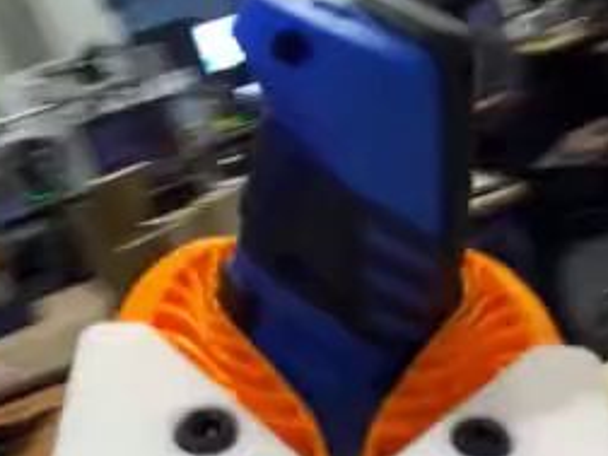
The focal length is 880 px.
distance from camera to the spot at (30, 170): 3.97 m
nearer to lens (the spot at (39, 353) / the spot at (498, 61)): the spot at (39, 353)
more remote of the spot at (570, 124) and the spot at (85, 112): the spot at (85, 112)
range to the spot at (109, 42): 6.17 m
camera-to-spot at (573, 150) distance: 2.91 m
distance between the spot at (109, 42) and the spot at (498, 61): 3.06 m
